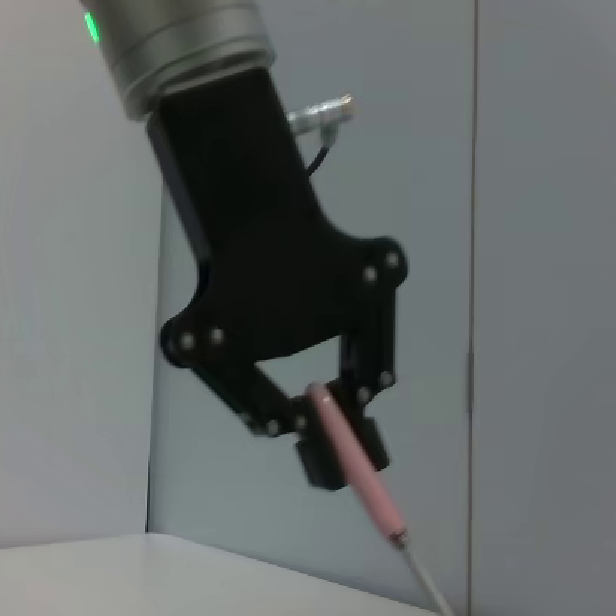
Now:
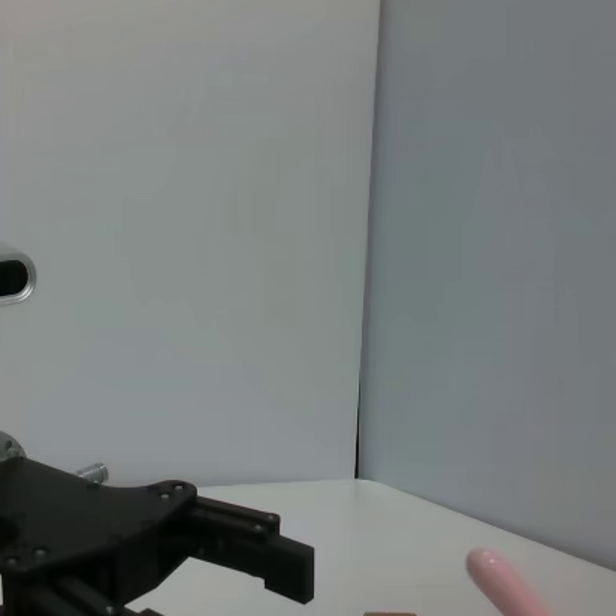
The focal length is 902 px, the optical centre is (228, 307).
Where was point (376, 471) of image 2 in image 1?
[167, 525]
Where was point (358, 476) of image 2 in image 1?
[149, 529]
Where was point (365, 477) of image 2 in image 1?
[157, 530]
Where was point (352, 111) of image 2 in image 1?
[142, 167]
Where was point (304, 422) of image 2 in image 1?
[95, 477]
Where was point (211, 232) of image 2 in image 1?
[1, 281]
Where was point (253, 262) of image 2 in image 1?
[44, 313]
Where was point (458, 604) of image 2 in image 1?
out of view
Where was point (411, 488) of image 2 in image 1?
[203, 538]
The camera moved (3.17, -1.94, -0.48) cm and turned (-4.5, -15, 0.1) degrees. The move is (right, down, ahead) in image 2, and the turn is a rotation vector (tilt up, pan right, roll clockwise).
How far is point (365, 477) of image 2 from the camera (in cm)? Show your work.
Same point in image 1: (157, 530)
Lens distortion: small
Without the rotation = (157, 530) rotated by (4.5, 15, -0.1) degrees = (395, 458)
Disparity in x = 395 - 365 = 30 px
Pixels from centre = 395 - 228 = 167 px
Depth = (focal length · move right - pixels from centre · move ahead) / disparity = (902 · 3.17 - 167 · (-0.48)) / 30 = (2859.34 - (-80.16)) / 30 = 2939.5 / 30 = 98.0 cm
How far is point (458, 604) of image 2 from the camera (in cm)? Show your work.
Same point in image 1: out of view, so can't triangulate
Depth by eye ≈ 58.7 cm
